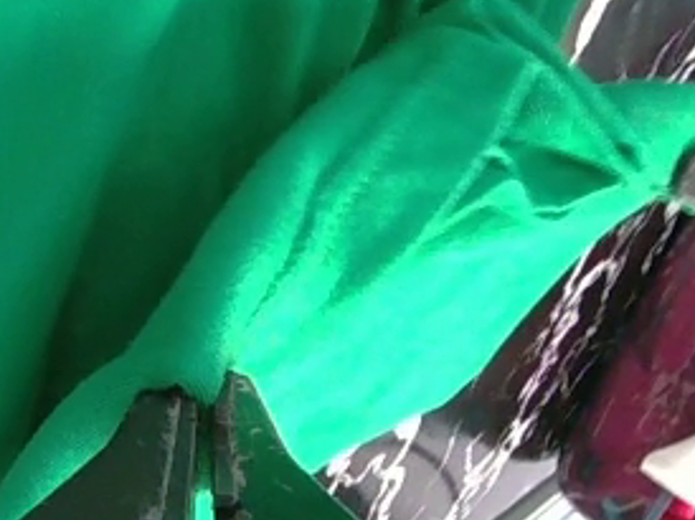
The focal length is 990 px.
Judge whether the spot at pixel 295,171 lies more than 30 cm away from the camera. (Y/N)

N.

camera to the spot at pixel 407,128 distance pls
Answer in a sentence.

The estimated depth of the spot at pixel 407,128 from the camera is 19.5 cm.

Please report the distance between the lens and the spot at pixel 554,92. Answer in a sentence.

From where the picture was taken, the spot at pixel 554,92 is about 20.8 cm away.

Find the depth of the spot at pixel 143,82. Answer in a sentence.

In camera coordinates, the spot at pixel 143,82 has a depth of 18.2 cm.

Which is farther out, the spot at pixel 539,128 or the spot at pixel 369,511? Answer in a sentence.

Of the spot at pixel 539,128 and the spot at pixel 369,511, the one farther from the camera is the spot at pixel 369,511.

